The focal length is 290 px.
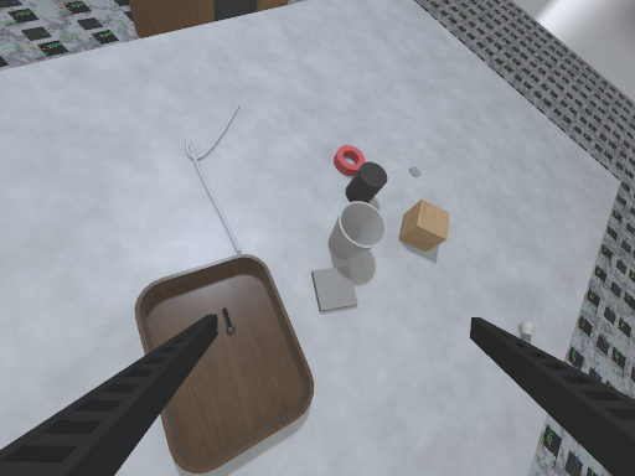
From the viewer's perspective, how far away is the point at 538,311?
533 mm

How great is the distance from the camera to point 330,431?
1.152ft

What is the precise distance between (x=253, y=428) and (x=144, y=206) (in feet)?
1.040

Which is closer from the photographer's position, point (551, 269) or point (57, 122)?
point (57, 122)

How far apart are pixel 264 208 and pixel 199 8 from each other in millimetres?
1062

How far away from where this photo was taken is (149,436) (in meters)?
0.300

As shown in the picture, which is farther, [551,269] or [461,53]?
[461,53]

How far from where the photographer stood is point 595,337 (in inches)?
62.12

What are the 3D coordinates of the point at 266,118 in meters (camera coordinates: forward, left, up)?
(0.529, 0.095, 0.221)

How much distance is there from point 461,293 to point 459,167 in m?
0.295

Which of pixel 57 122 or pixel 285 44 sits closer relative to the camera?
pixel 57 122

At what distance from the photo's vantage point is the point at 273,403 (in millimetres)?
343

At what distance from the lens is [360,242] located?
0.460 m

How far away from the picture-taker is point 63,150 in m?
0.395

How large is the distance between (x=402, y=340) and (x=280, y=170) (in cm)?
33.4

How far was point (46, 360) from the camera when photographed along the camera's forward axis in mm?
301

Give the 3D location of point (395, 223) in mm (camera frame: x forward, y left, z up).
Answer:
(517, -140, 26)
